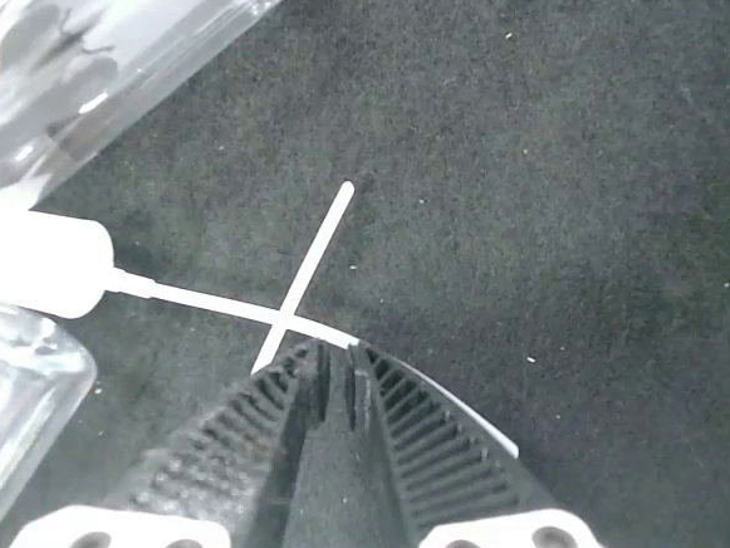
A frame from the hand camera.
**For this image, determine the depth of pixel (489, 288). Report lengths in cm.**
14.0cm

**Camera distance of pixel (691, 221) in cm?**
14.0cm

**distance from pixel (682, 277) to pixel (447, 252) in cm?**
5.8cm

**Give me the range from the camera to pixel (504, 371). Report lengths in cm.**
13.9cm

